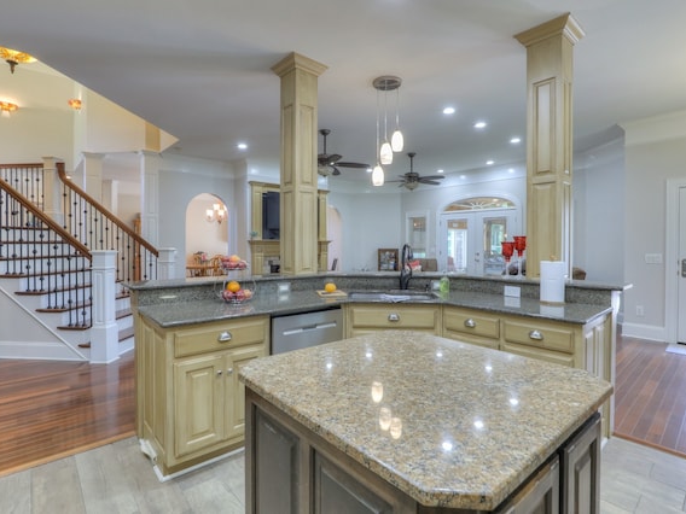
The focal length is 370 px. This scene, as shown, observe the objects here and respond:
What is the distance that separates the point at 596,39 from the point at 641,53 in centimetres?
60

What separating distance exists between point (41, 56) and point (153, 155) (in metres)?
3.55

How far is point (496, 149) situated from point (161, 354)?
642cm

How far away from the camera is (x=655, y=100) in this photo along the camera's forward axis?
4337 millimetres

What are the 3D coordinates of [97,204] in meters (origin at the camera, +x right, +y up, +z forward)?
(-3.91, 0.83, 5.79)

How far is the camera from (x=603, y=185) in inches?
244

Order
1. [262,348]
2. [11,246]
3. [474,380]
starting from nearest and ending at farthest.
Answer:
[474,380], [262,348], [11,246]

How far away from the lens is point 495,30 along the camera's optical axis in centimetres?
293

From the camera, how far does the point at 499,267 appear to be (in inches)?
324

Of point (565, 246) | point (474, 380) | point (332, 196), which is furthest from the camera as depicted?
point (332, 196)

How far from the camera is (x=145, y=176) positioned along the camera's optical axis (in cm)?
676

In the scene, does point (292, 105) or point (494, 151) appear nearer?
point (292, 105)

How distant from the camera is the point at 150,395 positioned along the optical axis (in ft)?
7.43

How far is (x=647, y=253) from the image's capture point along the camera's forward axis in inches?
200

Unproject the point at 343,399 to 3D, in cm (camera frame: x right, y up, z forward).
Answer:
(0, -39, 102)

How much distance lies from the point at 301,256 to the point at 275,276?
0.35m

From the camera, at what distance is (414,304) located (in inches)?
110

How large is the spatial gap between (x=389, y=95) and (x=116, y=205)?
8653 millimetres

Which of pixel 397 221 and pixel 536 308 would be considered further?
pixel 397 221

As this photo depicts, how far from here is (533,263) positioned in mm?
2941

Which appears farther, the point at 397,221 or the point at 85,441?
the point at 397,221

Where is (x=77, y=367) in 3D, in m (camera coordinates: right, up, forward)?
(-2.82, -1.17, 3.87)

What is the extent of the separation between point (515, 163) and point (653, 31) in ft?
16.4
